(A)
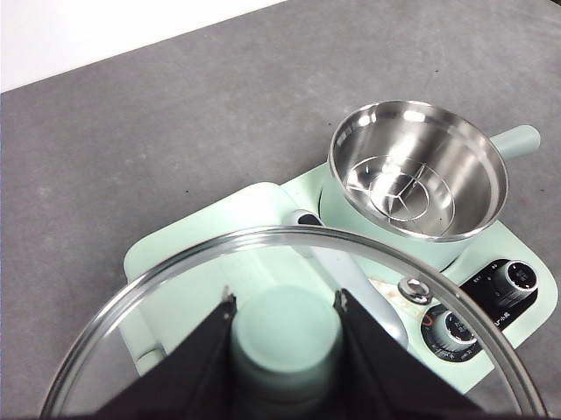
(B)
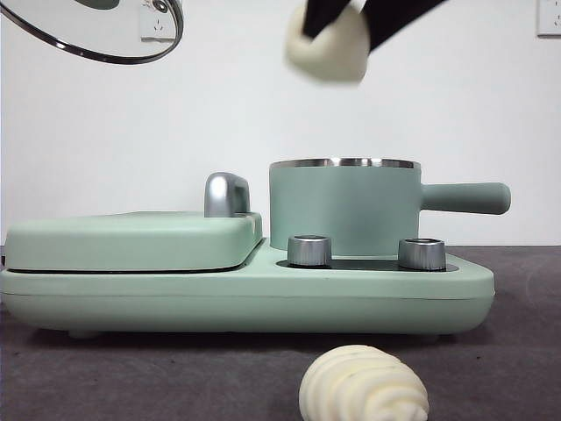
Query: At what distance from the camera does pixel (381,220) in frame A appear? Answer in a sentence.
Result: The camera is separated from pixel (381,220) in frame A by 0.315 m.
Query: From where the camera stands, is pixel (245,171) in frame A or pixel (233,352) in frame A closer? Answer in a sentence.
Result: Of pixel (245,171) in frame A and pixel (233,352) in frame A, the one in front from the camera's view is pixel (233,352) in frame A.
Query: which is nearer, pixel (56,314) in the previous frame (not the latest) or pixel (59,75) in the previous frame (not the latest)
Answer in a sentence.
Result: Weighing pixel (56,314) in the previous frame (not the latest) against pixel (59,75) in the previous frame (not the latest) for camera distance, the nearer is pixel (56,314) in the previous frame (not the latest).
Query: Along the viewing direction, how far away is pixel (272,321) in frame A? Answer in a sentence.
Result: Seen from the camera, pixel (272,321) in frame A lies at a depth of 0.102 m.
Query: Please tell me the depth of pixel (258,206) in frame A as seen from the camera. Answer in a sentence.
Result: Pixel (258,206) in frame A is at a depth of 0.379 m.
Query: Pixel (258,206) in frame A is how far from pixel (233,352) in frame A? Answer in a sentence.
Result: Pixel (258,206) in frame A lies at a distance from pixel (233,352) in frame A of about 0.288 m.
